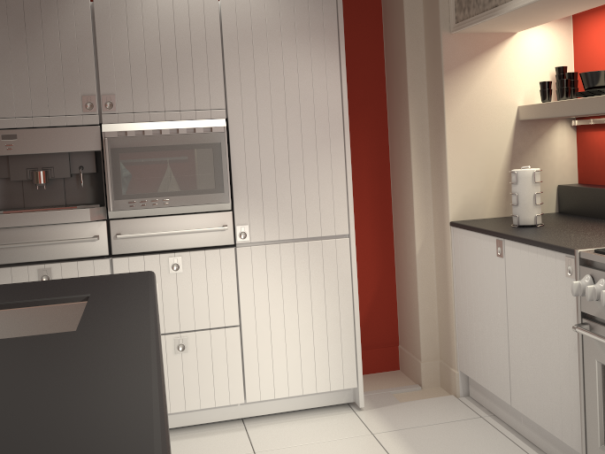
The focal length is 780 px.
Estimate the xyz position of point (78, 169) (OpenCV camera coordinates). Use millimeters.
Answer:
(-1152, -299, 4133)

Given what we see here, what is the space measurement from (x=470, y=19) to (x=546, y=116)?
2.16ft

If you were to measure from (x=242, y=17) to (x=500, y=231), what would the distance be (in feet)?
5.62

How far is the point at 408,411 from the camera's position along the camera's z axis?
14.2 feet

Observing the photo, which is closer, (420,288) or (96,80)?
(96,80)

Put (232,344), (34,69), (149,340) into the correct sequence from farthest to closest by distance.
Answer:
(232,344) → (34,69) → (149,340)

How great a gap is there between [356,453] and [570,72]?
2477mm

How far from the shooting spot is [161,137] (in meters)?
4.01

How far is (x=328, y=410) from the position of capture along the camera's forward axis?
14.6ft

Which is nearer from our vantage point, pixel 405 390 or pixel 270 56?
pixel 270 56

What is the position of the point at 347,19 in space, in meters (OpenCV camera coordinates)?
(0.28, -1.32, 4.90)

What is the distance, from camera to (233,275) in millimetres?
4172

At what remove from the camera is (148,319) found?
7.33ft

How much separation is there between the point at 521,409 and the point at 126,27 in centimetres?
269

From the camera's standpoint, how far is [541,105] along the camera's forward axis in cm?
416

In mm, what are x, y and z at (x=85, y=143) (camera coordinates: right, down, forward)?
(-1076, -416, 3977)

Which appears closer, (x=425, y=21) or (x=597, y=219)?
(x=597, y=219)

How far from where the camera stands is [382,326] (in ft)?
16.9

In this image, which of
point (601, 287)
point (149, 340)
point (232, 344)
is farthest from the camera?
point (232, 344)

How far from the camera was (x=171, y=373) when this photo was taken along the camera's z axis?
416 centimetres

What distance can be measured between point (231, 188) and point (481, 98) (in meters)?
1.50

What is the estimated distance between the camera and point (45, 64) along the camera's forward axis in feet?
12.8

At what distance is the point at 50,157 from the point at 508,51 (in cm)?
255
